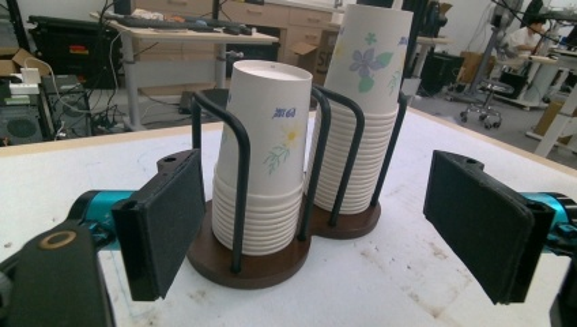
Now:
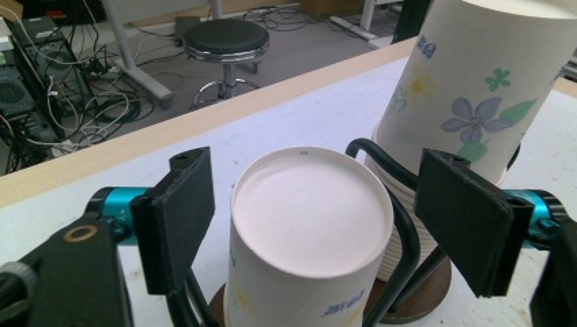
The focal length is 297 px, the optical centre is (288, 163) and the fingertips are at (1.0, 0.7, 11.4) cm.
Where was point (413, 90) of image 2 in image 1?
[336, 53]
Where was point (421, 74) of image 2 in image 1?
[339, 43]
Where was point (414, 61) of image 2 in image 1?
[337, 40]
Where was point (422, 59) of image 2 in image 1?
[340, 36]
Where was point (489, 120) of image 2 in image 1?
[371, 62]
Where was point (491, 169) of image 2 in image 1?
[380, 98]
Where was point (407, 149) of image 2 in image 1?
[338, 87]
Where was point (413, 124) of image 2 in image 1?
[336, 71]
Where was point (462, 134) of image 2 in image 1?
[359, 71]
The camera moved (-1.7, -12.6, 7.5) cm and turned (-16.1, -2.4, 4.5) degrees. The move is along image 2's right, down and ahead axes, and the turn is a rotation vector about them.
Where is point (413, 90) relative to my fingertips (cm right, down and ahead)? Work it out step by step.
Match in image 1: (336, 53)
Lens distortion: small
Corrected for the turn = (336, 53) rotated by (16.1, 2.4, -4.5) degrees = (344, -62)
Parallax in y = -62 − 90 = -152 px
Pixels from centre = -62 − 163 = -225 px
Depth = (focal length × move down − pixels from centre × move ahead) / parallax = (297 × (-12.6) − (-225) × 7.5) / (-152) = (-3742.2 − (-1687.5)) / (-152) = -2054.7 / (-152) = 13.5 cm
Right of the camera = (x − centre x) × depth / focal length = (413 − 288) × 13.5 / 297 = 5.7 cm
Down from the camera = (y − centre y) × depth / focal length = (90 − 163) × 13.5 / 297 = -3.3 cm
Offset = (right, down, depth) − fingertips = (5.7, -3.3, 13.5) − (1.0, 0.7, 11.4) = (4.7, -4.0, 2.1) cm
Is that point where the fingertips would close? no
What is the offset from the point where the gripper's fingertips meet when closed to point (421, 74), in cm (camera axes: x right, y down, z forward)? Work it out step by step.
Match in image 1: (339, 43)
Lens distortion: small
Corrected for the turn = (339, 43) rotated by (16.1, 2.4, -4.5) degrees = (347, -77)
Parallax in y = -77 − 74 = -151 px
Pixels from centre = -77 − 163 = -240 px
Depth = (focal length × move down − pixels from centre × move ahead) / parallax = (297 × (-12.6) − (-240) × 7.5) / (-151) = (-3742.2 − (-1800)) / (-151) = -1942.2 / (-151) = 12.9 cm
Right of the camera = (x − centre x) × depth / focal length = (421 − 288) × 12.9 / 297 = 5.8 cm
Down from the camera = (y − centre y) × depth / focal length = (74 − 163) × 12.9 / 297 = -3.9 cm
Offset = (right, down, depth) − fingertips = (5.8, -3.9, 12.9) − (1.0, 0.7, 11.4) = (4.8, -4.6, 1.5) cm
Is that point where the fingertips would close? no
